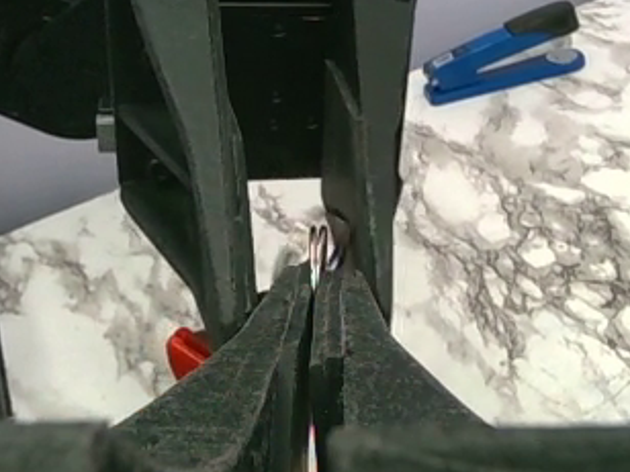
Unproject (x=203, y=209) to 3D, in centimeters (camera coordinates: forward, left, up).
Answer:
(15.6, 2.1, 0.5)

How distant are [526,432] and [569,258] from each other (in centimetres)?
53.4

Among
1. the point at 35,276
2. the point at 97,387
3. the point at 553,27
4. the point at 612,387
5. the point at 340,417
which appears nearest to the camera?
the point at 340,417

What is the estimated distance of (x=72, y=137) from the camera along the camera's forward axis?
0.303 m

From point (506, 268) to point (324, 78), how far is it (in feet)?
1.241

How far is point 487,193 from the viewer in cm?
61.6

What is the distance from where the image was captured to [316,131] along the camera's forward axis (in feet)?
0.686

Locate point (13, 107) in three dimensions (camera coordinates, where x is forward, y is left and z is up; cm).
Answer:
(29.5, 11.0, 4.7)

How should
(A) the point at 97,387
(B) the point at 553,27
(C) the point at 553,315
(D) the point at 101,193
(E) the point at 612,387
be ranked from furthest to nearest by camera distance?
(D) the point at 101,193 → (B) the point at 553,27 → (A) the point at 97,387 → (C) the point at 553,315 → (E) the point at 612,387

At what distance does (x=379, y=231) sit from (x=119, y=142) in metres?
0.078

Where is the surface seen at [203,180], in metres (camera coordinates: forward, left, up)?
(0.156, 0.021, 0.011)

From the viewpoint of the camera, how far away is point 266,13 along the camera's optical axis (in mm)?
188

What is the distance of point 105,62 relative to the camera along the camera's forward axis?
0.909 ft

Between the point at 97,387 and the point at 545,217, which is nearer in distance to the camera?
the point at 97,387

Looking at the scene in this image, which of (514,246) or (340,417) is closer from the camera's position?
(340,417)

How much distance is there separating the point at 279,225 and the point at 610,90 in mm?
317

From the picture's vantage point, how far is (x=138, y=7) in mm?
158

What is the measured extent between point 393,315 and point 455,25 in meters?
0.410

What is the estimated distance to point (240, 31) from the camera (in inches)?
7.47

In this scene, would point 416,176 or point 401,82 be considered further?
point 416,176

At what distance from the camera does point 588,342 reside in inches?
19.16

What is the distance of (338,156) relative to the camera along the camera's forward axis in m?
0.181

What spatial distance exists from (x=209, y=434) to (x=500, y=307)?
46.4 centimetres
